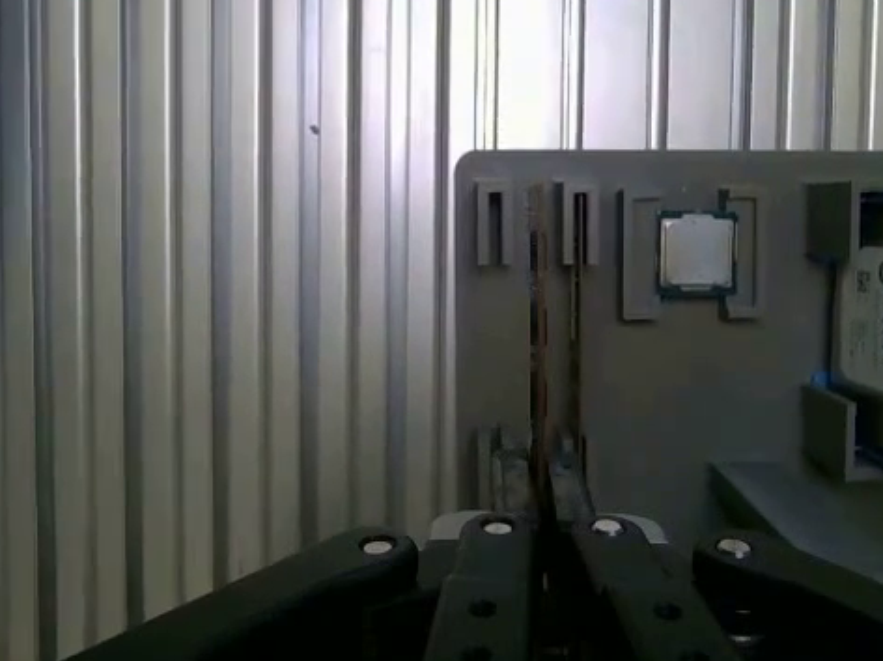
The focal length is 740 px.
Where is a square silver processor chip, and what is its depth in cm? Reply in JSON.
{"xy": [695, 238], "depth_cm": 32.0}
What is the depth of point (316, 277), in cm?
33.3
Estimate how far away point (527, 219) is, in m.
0.33
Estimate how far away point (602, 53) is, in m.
0.33
